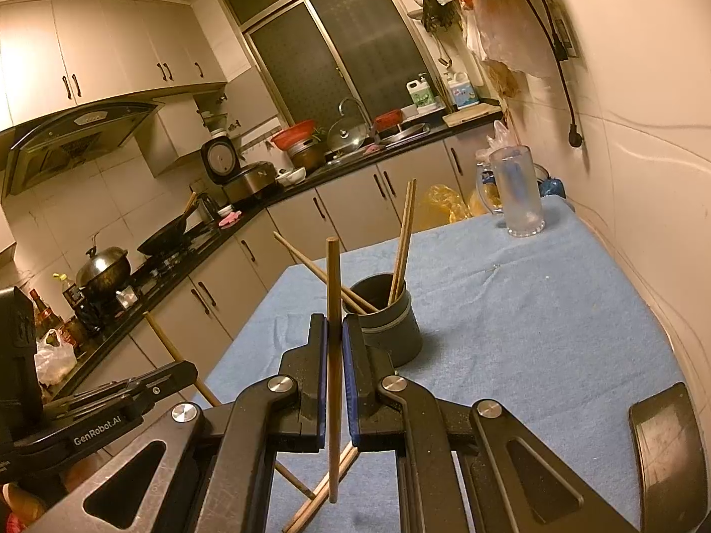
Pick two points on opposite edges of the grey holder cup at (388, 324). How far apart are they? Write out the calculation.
True span: about 12.4 cm
Edge pixels: (376, 274), (399, 366)
Span in pixels = sqrt((399 - 376)^2 + (366 - 274)^2) = 95 px
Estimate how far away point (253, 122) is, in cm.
214.9
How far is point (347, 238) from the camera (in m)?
1.790
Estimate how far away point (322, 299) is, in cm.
61.1
